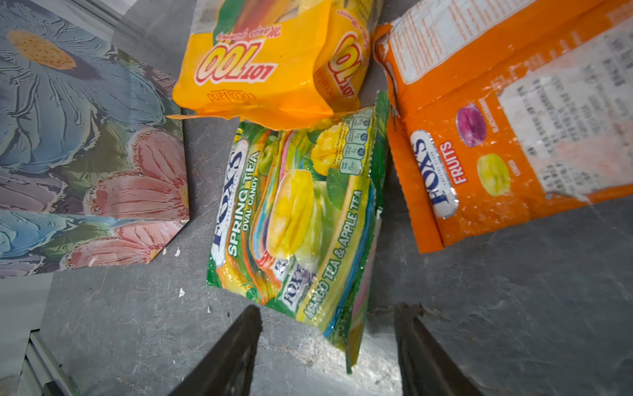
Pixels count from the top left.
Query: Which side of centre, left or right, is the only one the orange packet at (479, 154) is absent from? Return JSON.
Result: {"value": "left"}
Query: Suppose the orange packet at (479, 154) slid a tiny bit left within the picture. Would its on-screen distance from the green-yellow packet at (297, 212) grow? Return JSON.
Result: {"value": "no"}
